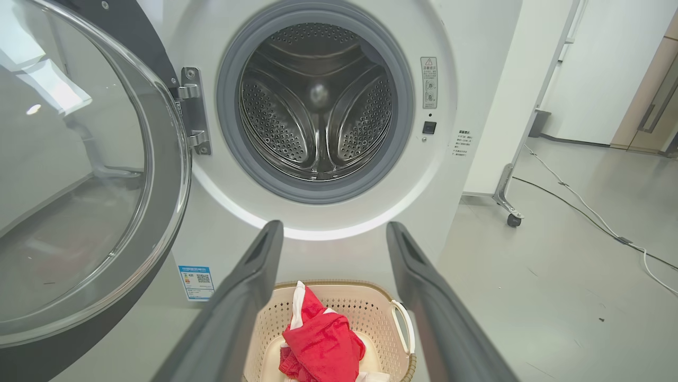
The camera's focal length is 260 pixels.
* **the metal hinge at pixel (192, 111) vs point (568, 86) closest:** metal hinge at pixel (192, 111)
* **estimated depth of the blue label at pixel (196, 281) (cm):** 55.0
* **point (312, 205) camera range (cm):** 50.5
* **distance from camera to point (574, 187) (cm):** 154.8
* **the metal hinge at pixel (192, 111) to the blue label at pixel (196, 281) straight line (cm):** 36.2
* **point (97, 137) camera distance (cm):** 23.5
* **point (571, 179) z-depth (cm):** 165.5
